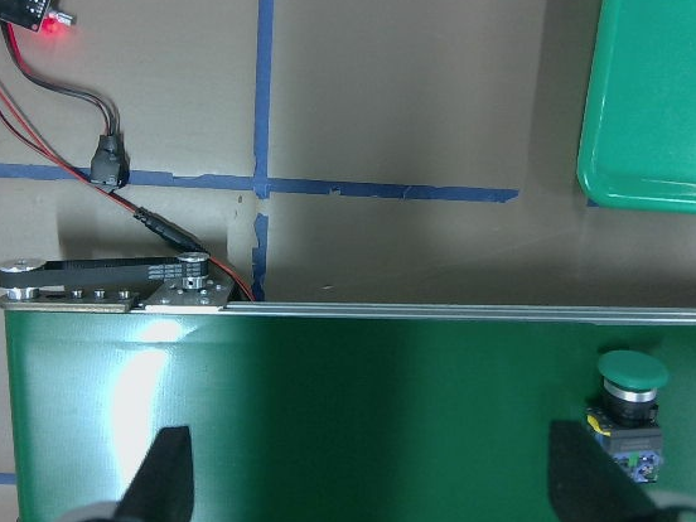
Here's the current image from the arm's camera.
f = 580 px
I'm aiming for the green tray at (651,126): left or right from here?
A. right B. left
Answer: A
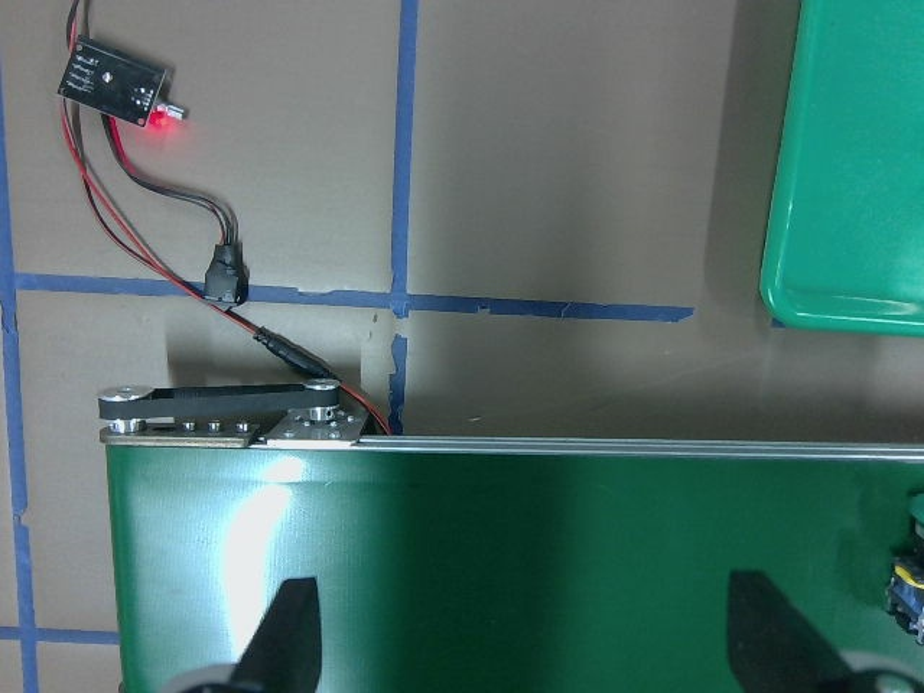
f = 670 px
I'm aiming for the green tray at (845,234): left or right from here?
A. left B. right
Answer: B
